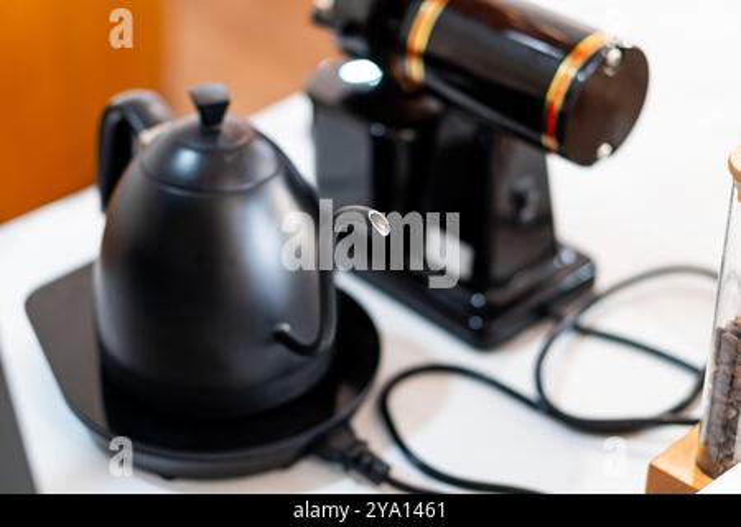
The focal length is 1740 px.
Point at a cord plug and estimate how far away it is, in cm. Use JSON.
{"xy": [353, 455], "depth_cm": 111.9}
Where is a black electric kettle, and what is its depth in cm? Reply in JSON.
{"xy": [206, 262], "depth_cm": 107.4}
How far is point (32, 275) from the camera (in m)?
1.281
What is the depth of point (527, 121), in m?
1.145
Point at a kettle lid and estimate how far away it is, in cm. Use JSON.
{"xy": [211, 149], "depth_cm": 108.0}
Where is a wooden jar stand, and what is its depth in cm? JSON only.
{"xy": [677, 468], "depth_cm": 101.3}
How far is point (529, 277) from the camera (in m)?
1.264
